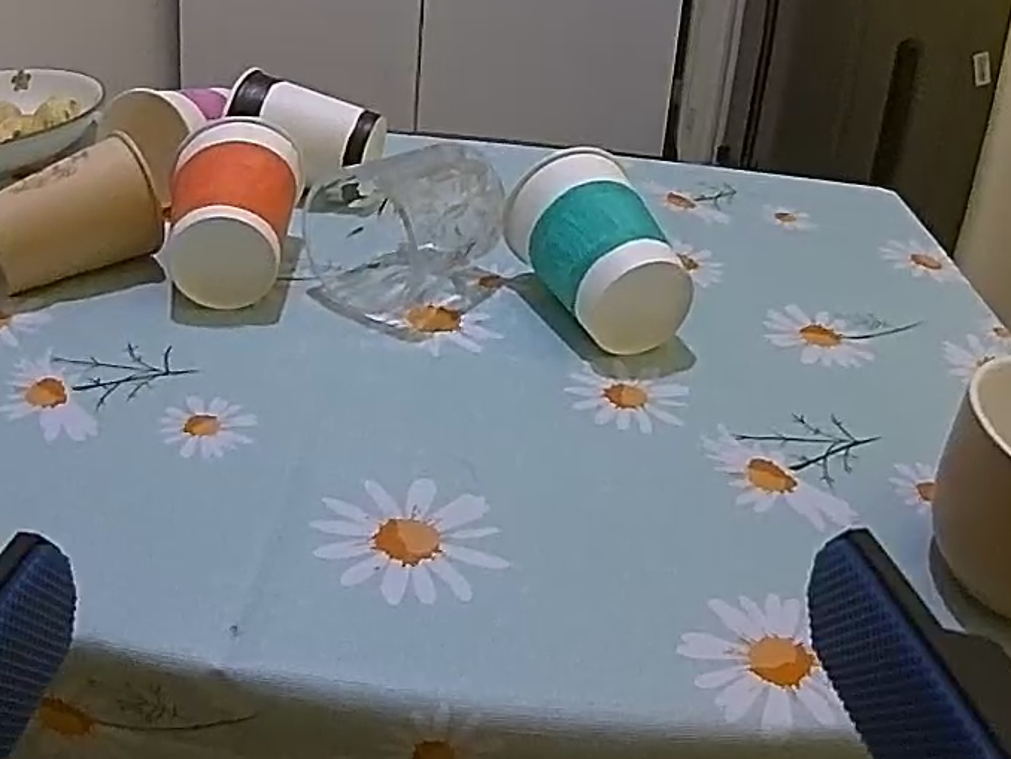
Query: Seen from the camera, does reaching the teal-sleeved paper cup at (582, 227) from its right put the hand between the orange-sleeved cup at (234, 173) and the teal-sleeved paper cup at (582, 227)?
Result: no
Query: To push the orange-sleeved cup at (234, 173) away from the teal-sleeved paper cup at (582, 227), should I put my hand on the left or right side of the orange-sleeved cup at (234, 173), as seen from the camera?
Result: right
